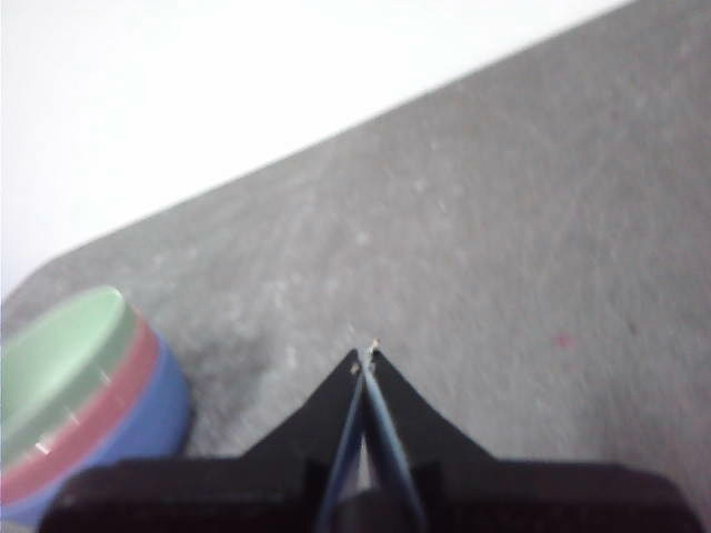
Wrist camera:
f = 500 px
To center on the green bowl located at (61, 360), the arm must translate left.
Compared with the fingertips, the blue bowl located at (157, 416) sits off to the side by 13.3 cm to the left.
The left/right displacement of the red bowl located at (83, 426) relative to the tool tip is 16.0 cm to the left.
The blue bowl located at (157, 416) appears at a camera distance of 32.5 cm.
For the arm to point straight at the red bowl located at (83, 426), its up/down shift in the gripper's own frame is 11.8 cm down.
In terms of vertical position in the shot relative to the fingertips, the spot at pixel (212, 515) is further down.
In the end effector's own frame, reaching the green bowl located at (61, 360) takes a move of 24.0 cm to the left, 14.3 cm down and 23.1 cm forward.
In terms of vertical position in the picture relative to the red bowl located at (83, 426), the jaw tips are further up.
